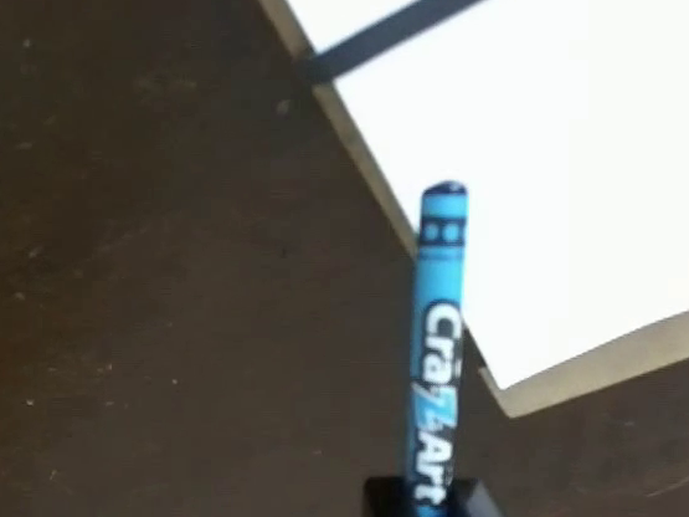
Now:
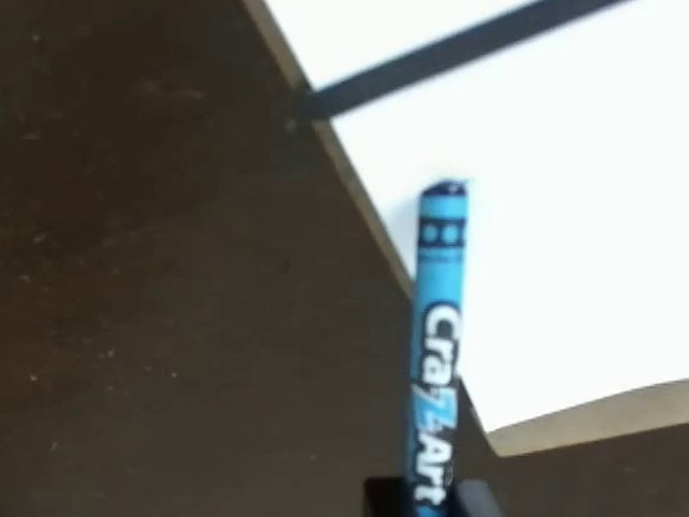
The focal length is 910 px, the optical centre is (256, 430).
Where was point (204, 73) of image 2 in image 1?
[196, 63]
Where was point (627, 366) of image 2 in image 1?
[632, 302]
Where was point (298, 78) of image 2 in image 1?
[300, 44]
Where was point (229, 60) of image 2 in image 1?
[220, 46]
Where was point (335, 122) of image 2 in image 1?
[338, 83]
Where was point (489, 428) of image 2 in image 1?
[500, 387]
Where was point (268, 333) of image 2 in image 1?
[269, 325]
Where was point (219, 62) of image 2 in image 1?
[210, 50]
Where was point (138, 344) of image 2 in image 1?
[138, 353]
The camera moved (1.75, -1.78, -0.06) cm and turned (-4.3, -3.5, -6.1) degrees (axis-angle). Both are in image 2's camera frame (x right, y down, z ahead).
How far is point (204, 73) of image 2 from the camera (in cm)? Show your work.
In image 1: (196, 63)
Lens distortion: small
With the camera's turn undone = (196, 63) rotated by (4.3, 3.5, 6.1) degrees = (295, -20)
Parallax in y = -20 − 73 = -93 px
Pixels from centre = -20 − 430 = -450 px
Depth = (focal length × move down − pixels from centre × move ahead) / parallax = (910 × (-1.78) − (-450) × (-0.06)) / (-93) = (-1619.8 − 27) / (-93) = -1646.8 / (-93) = 17.7 cm
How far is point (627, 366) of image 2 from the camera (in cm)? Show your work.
In image 1: (632, 302)
Lens distortion: small
With the camera's turn undone = (632, 302) rotated by (4.3, 3.5, 6.1) degrees = (720, 273)
Parallax in x = 720 − 627 = 93 px
Pixels from centre = 720 − 256 = 464 px
Depth = (focal length × move right − pixels from centre × move ahead) / parallax = (910 × 1.75 − 464 × (-0.06)) / 93 = (1592.5 − (-27.84)) / 93 = 1620.34 / 93 = 17.4 cm
